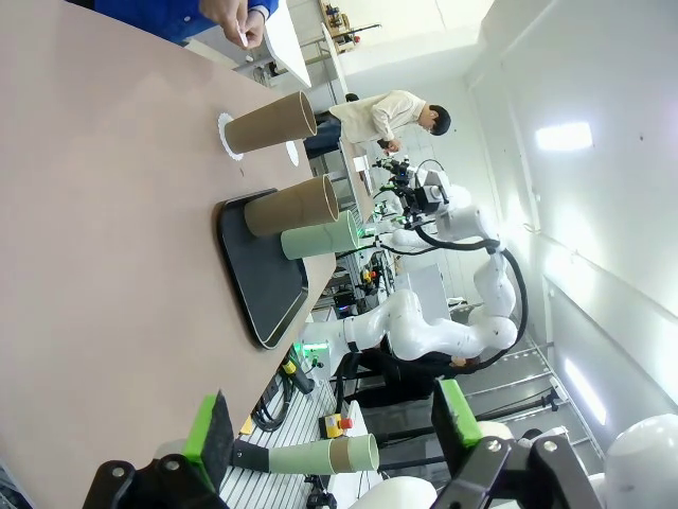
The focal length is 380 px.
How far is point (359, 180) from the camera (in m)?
2.804
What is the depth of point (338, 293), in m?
2.883
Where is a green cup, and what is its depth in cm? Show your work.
Location: (333, 238)
Edges: (283, 252), (356, 227)
Apparent size = √((356 - 283)² + (252 - 227)²) = 77 px
Actual size ≈ 16.5 cm
Depth = focal length × actual size / apparent size = 380 × 16.5 / 77 = 81.4 cm
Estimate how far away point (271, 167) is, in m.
0.877
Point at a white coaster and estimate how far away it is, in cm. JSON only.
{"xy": [225, 117], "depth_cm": 67.9}
